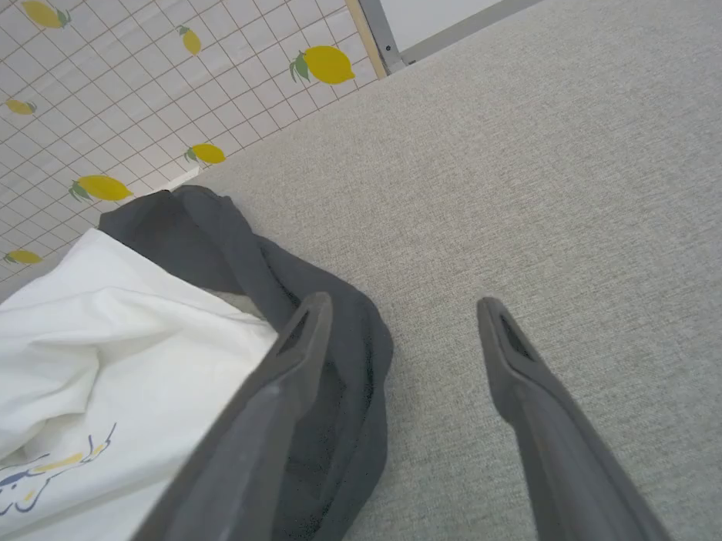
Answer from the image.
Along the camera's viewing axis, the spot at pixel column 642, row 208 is 16.6 centimetres out.
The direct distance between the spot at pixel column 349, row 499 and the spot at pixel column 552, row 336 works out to 10.4 centimetres.
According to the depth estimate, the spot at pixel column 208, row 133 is 84.8 centimetres from the camera.
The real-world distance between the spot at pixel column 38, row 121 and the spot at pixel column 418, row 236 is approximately 91.9 centimetres.
